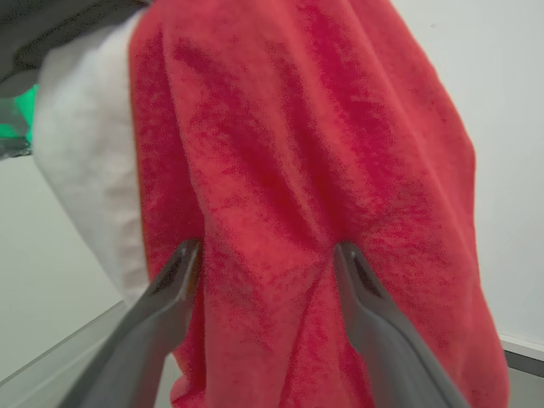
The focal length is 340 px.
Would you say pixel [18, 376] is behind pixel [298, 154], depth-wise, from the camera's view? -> yes
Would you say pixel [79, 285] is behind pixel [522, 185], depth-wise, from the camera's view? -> yes
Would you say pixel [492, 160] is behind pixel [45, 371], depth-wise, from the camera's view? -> no
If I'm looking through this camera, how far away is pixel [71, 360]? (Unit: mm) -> In this image, the depth of pixel [71, 360] is roughly 726 mm.
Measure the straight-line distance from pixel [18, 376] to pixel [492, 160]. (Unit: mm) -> The real-world distance between pixel [18, 376] and pixel [492, 160] is approximately 975 mm.
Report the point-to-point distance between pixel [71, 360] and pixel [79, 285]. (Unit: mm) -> The vector from pixel [71, 360] to pixel [79, 285] has a length of 172 mm.
